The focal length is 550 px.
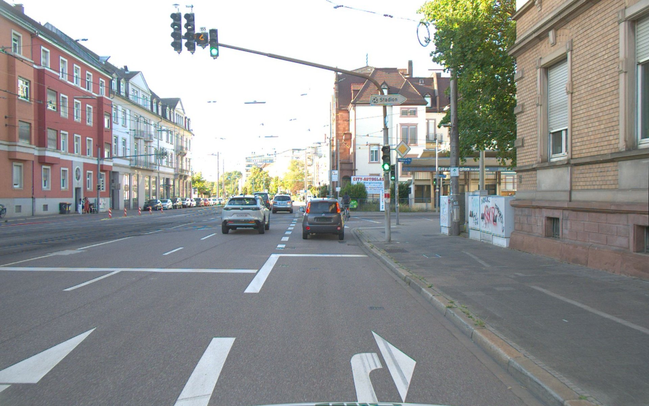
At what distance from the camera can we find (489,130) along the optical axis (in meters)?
20.0

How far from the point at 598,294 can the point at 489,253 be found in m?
5.83

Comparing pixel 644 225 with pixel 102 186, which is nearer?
pixel 644 225

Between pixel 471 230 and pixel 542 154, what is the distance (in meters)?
5.70

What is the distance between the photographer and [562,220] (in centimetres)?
1208

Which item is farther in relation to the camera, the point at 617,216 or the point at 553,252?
the point at 553,252

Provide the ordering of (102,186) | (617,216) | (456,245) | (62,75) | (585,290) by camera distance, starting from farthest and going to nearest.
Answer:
(102,186) → (62,75) → (456,245) → (617,216) → (585,290)

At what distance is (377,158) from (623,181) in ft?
208

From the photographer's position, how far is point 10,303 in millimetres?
7940

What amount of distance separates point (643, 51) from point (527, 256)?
5080mm

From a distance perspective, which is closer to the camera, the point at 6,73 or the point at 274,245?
the point at 274,245

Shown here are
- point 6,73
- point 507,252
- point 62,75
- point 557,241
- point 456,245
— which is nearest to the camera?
point 557,241

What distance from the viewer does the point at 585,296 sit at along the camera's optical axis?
7.87 metres

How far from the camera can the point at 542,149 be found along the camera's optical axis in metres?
13.2

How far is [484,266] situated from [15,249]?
13.4 m

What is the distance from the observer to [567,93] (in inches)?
475

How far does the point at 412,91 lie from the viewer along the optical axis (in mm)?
73279

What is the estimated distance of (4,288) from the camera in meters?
9.31

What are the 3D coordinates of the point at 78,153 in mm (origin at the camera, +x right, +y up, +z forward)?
(-25905, 4589, 56220)

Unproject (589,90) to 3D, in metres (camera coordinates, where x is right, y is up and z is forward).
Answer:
(5.23, 2.09, 11.01)

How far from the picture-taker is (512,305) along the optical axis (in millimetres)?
7421

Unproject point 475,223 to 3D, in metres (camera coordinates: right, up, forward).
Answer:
(4.80, -0.75, 18.05)

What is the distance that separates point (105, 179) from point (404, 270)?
193 ft
